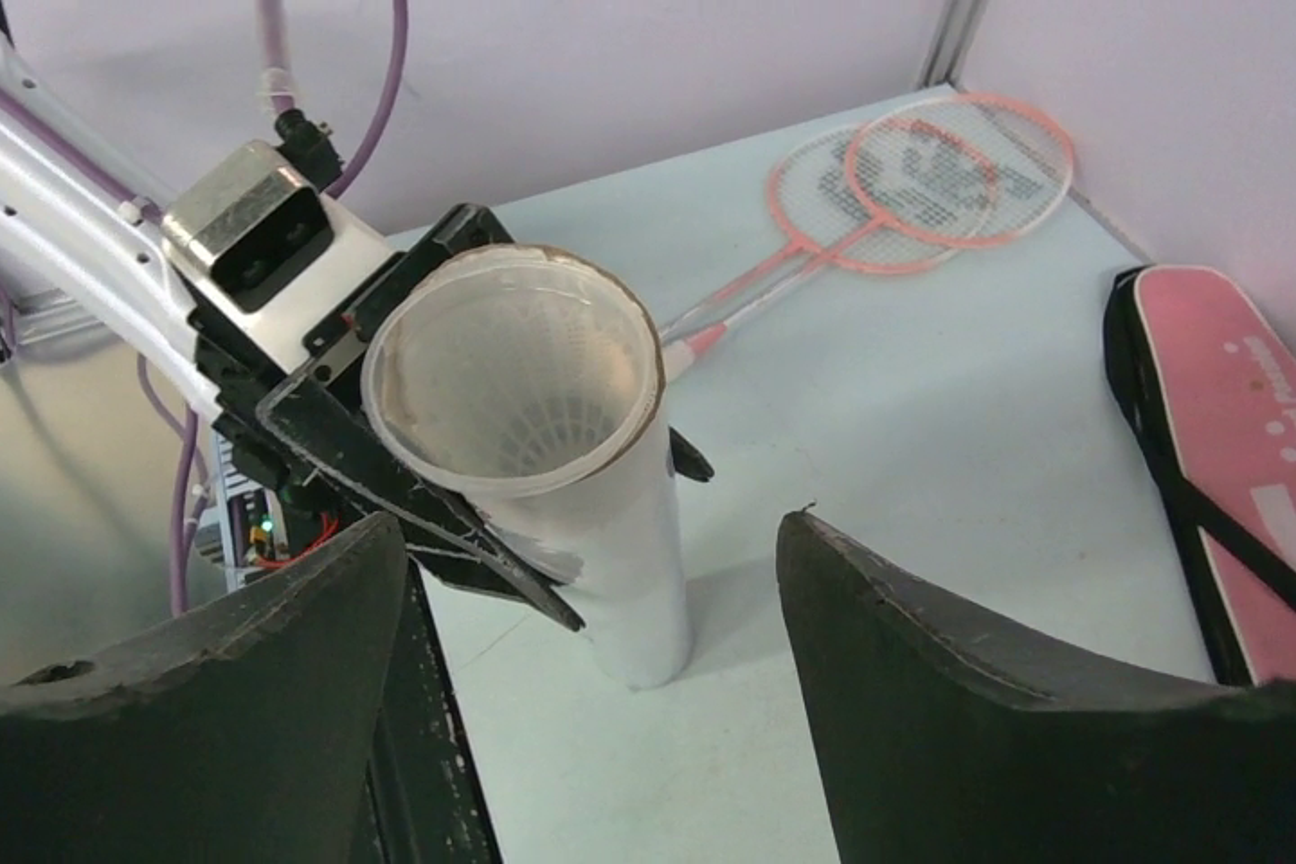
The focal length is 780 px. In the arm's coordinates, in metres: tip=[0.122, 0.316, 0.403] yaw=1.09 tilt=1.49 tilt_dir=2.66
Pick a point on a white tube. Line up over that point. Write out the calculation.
White tube: pixel (512, 378)
Going straight down, the gripper lands at: (618, 826)
Offset right in the image ≈ -0.021 m
Offset up in the image ≈ 0.057 m
Image right, in the arm's axes = (cos(yaw), sin(yaw)) = (cos(1.09), sin(1.09)) = (0.462, 0.887)
Image up, in the arm's axes = (-sin(yaw), cos(yaw)) = (-0.887, 0.462)
Move = offset right × image right + offset up × image up = -0.021 × (0.462, 0.887) + 0.057 × (-0.887, 0.462) = (-0.060, 0.008) m
Goal = tip + move = (0.122, 0.316) + (-0.060, 0.008) = (0.062, 0.324) m
Distance to move = √((-0.060)² + 0.008²) = 0.061 m
Lined up before the move (within 0.02 m)? 0.061 ≥ 0.02, so no
